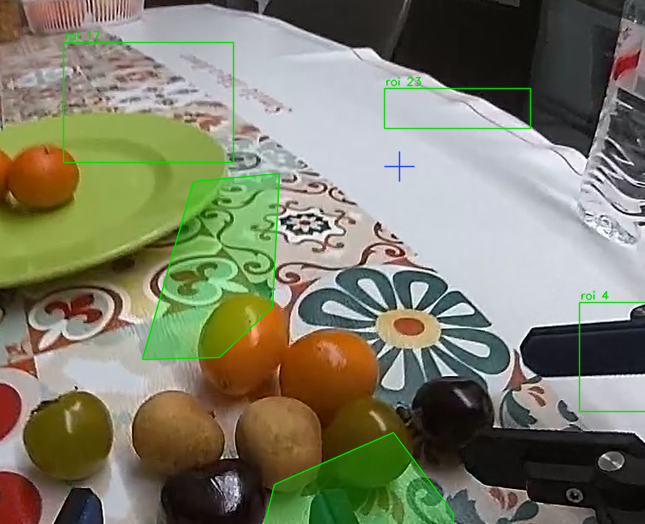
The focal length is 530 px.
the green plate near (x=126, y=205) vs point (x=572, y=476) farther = the green plate near (x=126, y=205)
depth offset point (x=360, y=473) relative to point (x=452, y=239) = -152 millimetres
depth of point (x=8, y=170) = 253 millimetres
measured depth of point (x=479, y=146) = 446 millimetres
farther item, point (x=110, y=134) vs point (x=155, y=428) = point (x=110, y=134)
